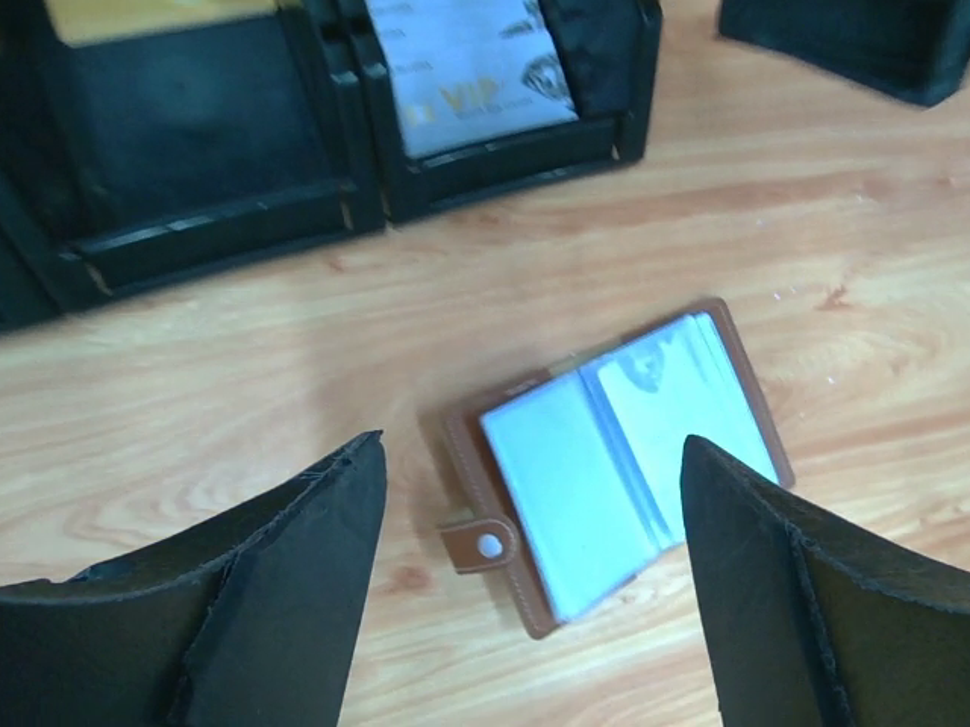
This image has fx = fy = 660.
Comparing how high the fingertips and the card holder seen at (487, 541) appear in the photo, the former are higher.
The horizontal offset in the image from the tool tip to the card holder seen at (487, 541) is 0.7 inches to the left.
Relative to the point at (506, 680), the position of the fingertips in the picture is higher.
